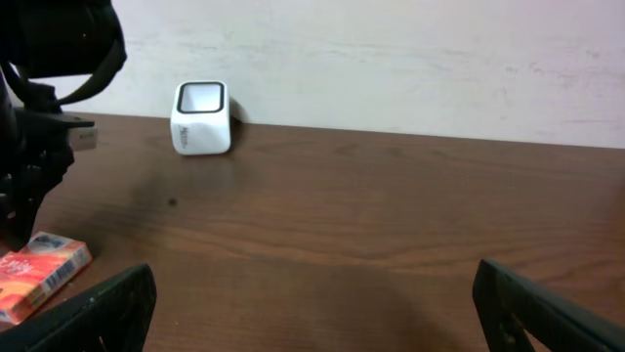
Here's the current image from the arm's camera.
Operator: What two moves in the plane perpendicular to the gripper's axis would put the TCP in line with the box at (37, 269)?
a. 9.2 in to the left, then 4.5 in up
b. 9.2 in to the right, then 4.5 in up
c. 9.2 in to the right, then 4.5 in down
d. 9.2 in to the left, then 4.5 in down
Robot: d
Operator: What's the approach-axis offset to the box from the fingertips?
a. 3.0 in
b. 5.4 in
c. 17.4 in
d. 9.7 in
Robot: b
